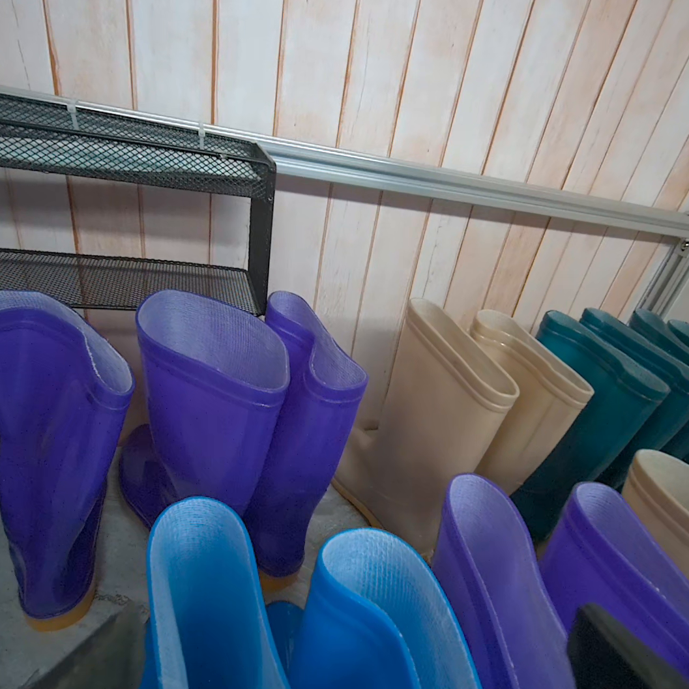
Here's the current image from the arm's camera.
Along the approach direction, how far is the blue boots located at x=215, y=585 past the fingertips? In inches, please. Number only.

3.4

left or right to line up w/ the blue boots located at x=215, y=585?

left

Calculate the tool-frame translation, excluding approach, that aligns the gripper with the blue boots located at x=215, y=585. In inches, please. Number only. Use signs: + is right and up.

-2.7, -3.7

